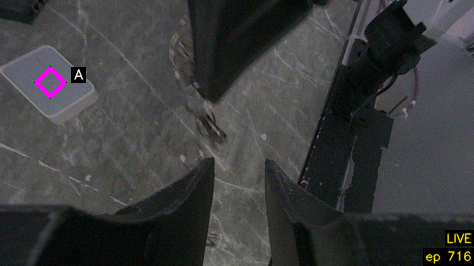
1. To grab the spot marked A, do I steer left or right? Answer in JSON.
{"result": "left"}
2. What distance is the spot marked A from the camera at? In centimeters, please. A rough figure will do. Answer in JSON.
{"result_cm": 34}
